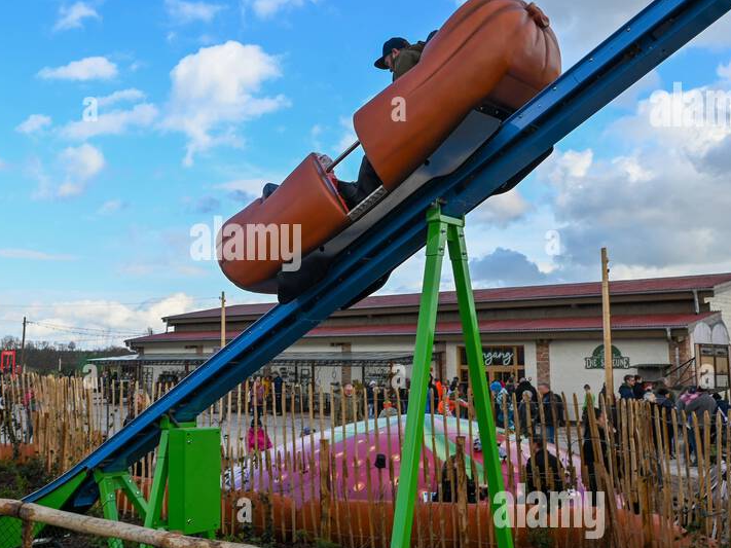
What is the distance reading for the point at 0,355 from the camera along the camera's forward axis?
38.6 metres

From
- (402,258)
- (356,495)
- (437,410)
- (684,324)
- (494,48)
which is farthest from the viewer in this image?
(684,324)

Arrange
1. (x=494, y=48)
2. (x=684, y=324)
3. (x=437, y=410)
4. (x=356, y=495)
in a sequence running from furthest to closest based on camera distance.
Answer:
(x=684, y=324) → (x=437, y=410) → (x=356, y=495) → (x=494, y=48)

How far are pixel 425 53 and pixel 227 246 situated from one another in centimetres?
197

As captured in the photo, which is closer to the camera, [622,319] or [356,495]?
[356,495]

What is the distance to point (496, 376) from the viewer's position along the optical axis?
1135 inches

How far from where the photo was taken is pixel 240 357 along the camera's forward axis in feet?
20.9

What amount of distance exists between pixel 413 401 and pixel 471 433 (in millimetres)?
3651

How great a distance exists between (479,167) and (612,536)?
3.96 meters

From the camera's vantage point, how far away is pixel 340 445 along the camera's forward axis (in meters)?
9.09

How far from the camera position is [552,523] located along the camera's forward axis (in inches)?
307

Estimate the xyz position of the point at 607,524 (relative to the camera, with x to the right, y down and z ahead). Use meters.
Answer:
(2.08, 2.20, 7.65)

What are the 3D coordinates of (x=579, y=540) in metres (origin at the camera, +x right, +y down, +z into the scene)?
(1.88, 2.38, 7.75)

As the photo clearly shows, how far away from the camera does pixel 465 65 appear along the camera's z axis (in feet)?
16.5

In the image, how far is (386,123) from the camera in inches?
208

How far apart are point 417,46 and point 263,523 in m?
5.48

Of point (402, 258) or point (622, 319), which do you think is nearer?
point (402, 258)

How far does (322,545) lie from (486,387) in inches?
136

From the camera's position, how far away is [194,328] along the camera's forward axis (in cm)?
3953

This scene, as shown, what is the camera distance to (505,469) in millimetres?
9032

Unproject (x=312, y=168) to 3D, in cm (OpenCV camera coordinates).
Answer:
(-37, -73, 576)

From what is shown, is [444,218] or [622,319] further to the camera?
[622,319]

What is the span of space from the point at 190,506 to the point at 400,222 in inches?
110
